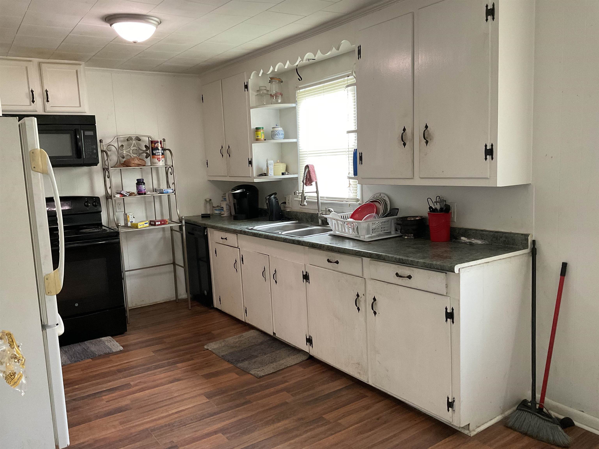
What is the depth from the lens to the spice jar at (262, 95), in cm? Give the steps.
Edge pixels: (262, 85), (262, 105)
Physical size across the view ≈ 16.8 cm
Size in pixels = 105 − 85 = 20 px
Focal length ≈ 500 px
Depth = focal length × physical size ÷ size in pixels = 500 × 16.8 ÷ 20 = 420.0 cm
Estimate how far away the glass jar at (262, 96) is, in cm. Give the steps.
Edge pixels: (262, 85), (262, 105)
Physical size across the view ≈ 16.9 cm
Size in pixels = 105 − 85 = 20 px
Depth = focal length × physical size ÷ size in pixels = 500 × 16.9 ÷ 20 = 422.5 cm
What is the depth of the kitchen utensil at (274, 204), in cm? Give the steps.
Edge pixels: (271, 193), (276, 220)
Physical size across the view ≈ 25.3 cm
Size in pixels = √((276 − 271)² + (220 − 193)²) = 27 px
Depth = focal length × physical size ÷ size in pixels = 500 × 25.3 ÷ 27 = 468.5 cm
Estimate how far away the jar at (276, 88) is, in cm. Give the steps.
Edge pixels: (275, 77), (275, 104)
Physical size across the view ≈ 24.0 cm
Size in pixels = 104 − 77 = 27 px
Depth = focal length × physical size ÷ size in pixels = 500 × 24.0 ÷ 27 = 444.4 cm
